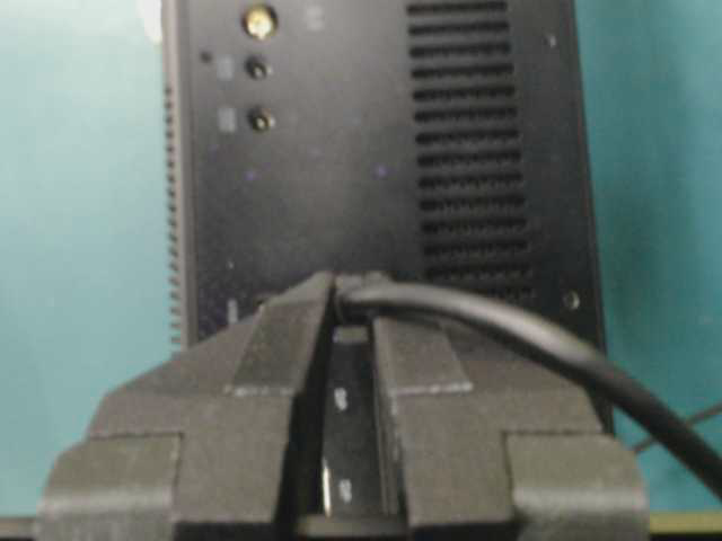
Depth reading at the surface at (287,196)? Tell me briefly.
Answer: Close to 20 cm.
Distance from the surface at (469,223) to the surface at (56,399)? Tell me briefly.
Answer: roughly 26 cm
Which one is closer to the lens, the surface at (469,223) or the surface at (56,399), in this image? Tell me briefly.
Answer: The surface at (469,223), it seems.
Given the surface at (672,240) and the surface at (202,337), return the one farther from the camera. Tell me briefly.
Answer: The surface at (672,240), it's more distant.
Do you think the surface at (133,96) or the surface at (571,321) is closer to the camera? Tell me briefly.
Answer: The closer one is the surface at (571,321).
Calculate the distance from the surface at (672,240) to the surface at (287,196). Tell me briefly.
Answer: Somewhere around 26 cm.
